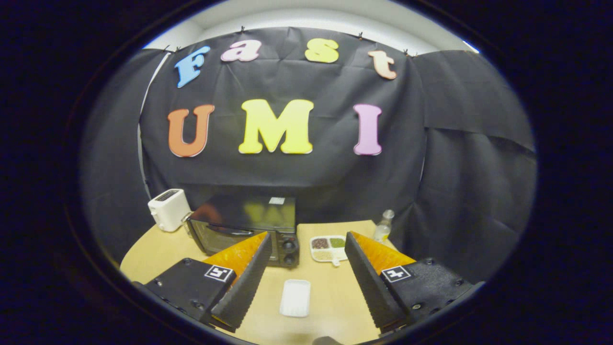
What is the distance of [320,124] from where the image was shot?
721 millimetres

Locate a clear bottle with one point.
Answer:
(383, 226)

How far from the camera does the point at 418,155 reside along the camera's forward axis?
766 millimetres

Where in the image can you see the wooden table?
(331, 296)

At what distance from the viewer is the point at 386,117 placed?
0.71 m

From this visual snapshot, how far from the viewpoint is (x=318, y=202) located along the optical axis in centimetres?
79.0

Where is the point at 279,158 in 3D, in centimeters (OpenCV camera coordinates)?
(-15.1, -8.9, 73.0)

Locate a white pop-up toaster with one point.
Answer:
(168,209)

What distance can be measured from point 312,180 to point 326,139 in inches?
9.70

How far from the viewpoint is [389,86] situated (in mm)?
674

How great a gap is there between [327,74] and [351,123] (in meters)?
0.36

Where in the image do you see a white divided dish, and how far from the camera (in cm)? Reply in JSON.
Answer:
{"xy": [328, 248], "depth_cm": 52.2}

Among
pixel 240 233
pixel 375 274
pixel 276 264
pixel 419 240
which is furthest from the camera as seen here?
pixel 419 240

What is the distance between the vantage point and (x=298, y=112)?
27.53 inches

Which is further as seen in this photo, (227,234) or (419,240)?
(419,240)

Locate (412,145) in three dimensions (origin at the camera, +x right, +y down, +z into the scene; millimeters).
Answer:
(606, -202, 757)

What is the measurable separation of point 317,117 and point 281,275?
0.78 m

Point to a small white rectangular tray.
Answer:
[295, 298]

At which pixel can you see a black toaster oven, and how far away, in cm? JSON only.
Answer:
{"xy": [246, 230], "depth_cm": 35.4}

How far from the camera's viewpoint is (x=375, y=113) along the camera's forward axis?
707 millimetres

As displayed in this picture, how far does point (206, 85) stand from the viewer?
558 millimetres

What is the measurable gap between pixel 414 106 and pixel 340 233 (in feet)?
3.10

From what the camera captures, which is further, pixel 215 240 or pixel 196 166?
pixel 196 166
